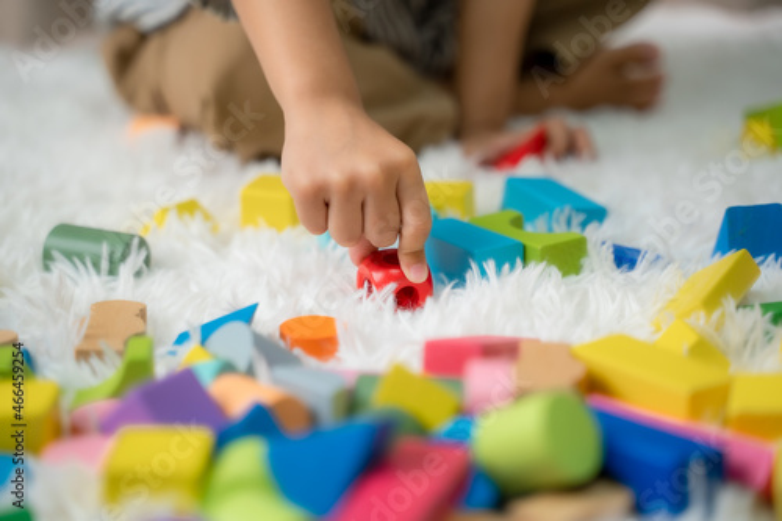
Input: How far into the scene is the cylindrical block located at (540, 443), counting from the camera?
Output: 368 millimeters.
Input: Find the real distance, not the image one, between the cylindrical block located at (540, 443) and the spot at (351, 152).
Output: 164 millimeters.
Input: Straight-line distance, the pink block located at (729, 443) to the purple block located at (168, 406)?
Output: 177 millimeters.
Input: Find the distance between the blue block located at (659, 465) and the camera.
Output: 375 millimeters.
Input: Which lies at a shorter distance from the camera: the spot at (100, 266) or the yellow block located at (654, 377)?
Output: The yellow block located at (654, 377).
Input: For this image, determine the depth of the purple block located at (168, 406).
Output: 404 millimeters.
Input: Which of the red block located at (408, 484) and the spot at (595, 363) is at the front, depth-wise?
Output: The red block located at (408, 484).
